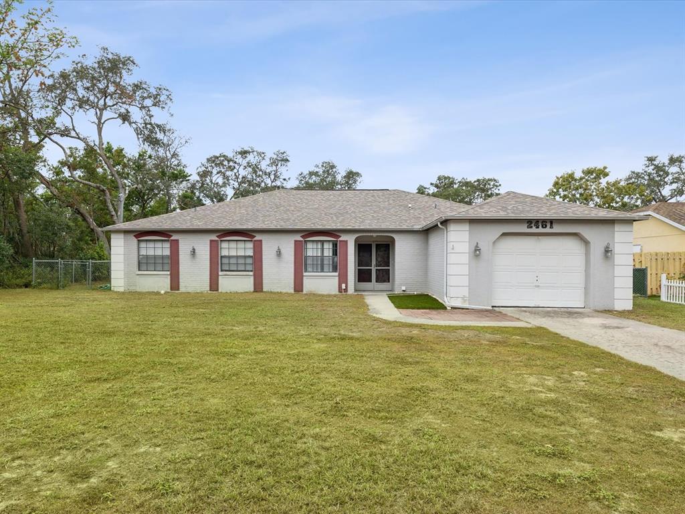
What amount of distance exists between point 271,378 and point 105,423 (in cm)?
180

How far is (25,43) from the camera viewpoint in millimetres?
20812

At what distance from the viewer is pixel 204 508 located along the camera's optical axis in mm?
2354

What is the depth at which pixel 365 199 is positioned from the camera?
774 inches

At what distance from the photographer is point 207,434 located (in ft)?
10.8

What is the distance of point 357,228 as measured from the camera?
635 inches

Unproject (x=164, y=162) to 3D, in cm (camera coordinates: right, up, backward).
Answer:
(-1512, 797, -3366)

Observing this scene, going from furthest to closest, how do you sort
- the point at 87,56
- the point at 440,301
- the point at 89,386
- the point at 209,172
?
the point at 209,172
the point at 87,56
the point at 440,301
the point at 89,386

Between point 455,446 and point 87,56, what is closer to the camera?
point 455,446

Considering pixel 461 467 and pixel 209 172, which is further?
pixel 209 172

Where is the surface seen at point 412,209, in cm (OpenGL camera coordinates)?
(318, 215, -1806)

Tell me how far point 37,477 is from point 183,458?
35.9 inches

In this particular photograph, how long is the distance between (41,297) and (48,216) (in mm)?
13004

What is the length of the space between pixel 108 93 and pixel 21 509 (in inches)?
1281

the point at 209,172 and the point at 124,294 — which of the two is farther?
the point at 209,172

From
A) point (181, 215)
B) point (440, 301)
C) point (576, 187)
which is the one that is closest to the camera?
point (440, 301)

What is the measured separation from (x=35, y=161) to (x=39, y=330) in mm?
18271

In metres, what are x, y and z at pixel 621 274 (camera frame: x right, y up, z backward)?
(8.28, -0.53, -11.77)

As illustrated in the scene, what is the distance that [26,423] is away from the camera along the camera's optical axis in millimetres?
3486

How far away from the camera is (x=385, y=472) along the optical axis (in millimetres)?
2754

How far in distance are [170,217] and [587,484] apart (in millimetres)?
17611

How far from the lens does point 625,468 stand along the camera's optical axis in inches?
112

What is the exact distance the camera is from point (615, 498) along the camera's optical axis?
8.13ft
